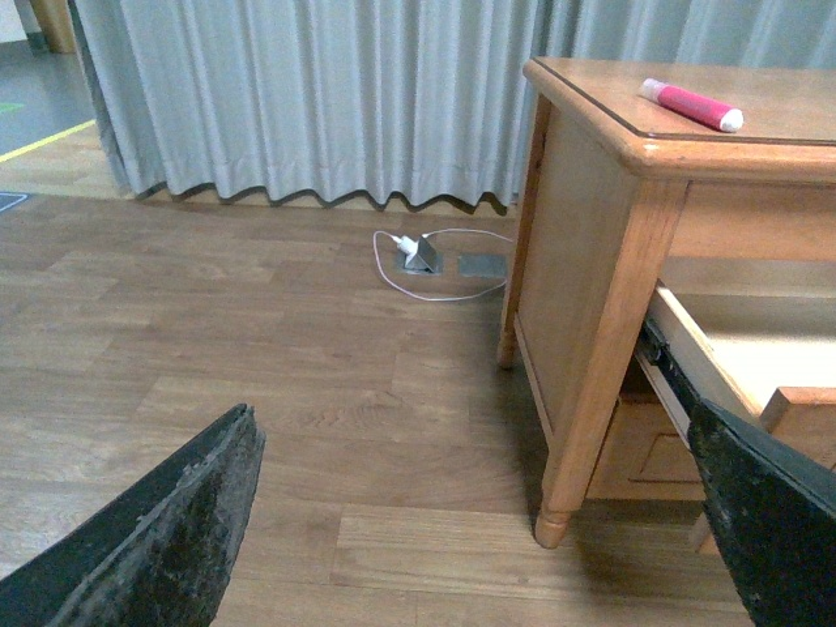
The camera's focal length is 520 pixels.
* **the pink marker seen at (691, 106) from gripper fingertips:** 40 centimetres
